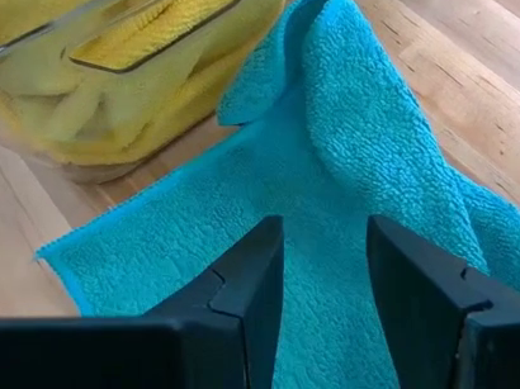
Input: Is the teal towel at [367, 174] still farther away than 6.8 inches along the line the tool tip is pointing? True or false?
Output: false
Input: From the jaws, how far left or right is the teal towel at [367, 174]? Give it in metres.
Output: right 0.023 metres
